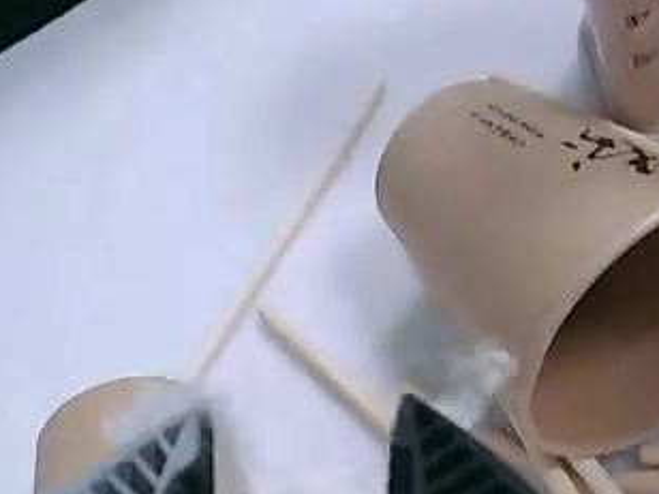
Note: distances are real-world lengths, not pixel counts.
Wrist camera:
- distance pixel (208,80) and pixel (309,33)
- 4.5 cm
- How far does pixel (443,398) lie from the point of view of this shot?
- 26.5 cm
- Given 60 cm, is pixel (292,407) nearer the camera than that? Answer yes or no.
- yes
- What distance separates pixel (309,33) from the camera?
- 38.1 cm
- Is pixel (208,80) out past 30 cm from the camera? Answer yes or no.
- yes
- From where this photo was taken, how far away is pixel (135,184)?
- 37.0 cm
